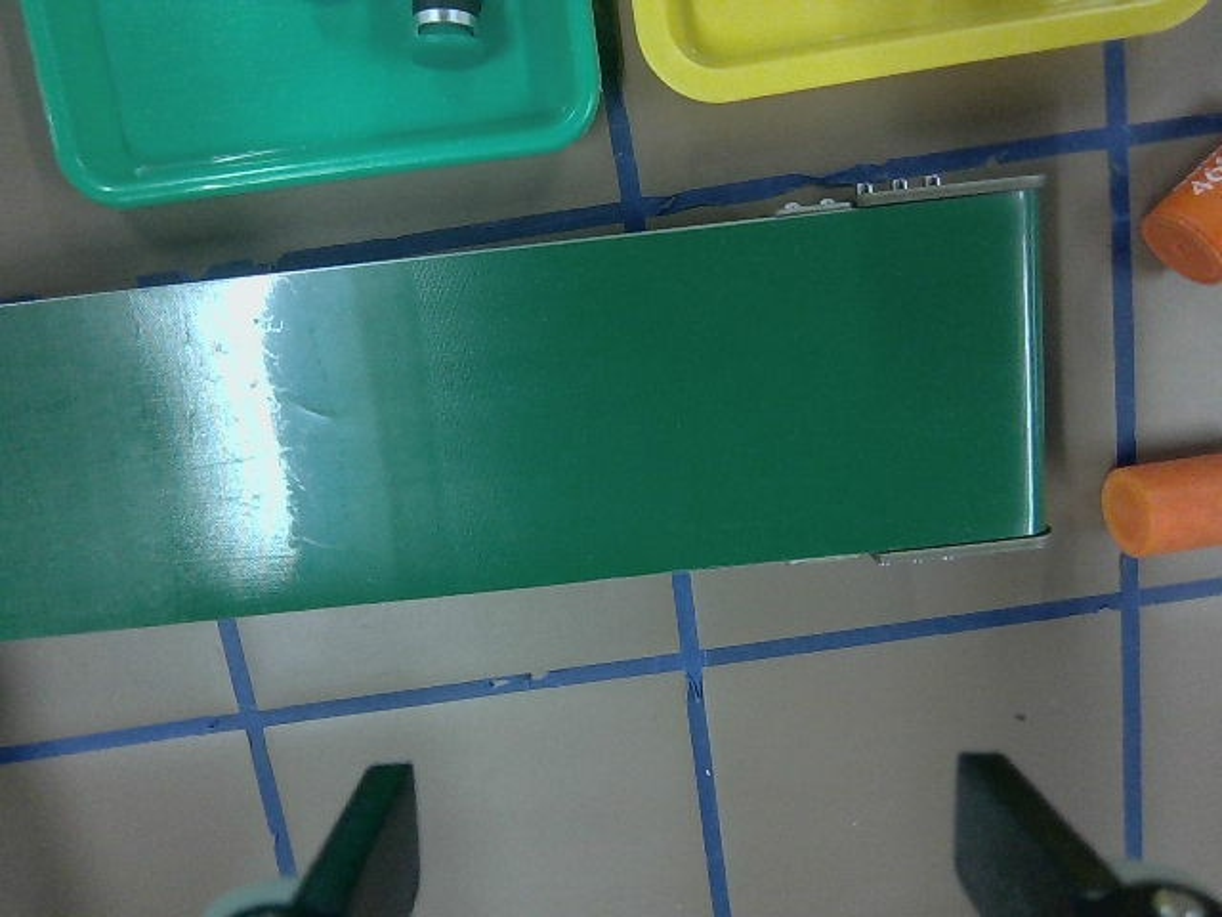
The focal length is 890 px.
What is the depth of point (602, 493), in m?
0.392
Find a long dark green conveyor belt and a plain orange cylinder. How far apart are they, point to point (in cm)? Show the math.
Long dark green conveyor belt: at (791, 386), depth: about 38.3 cm
Plain orange cylinder: at (1159, 505), depth: about 43.0 cm
Offset in the image plane: about 19.6 cm
Depth offset = 43.0 - 38.3 = 4.7 cm
Total distance = sqrt(offset in the image plane^2 + depth offset^2) = sqrt(19.6^2 + 4.7^2) = 20.2 cm
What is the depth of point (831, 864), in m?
0.512
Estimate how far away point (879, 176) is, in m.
0.430
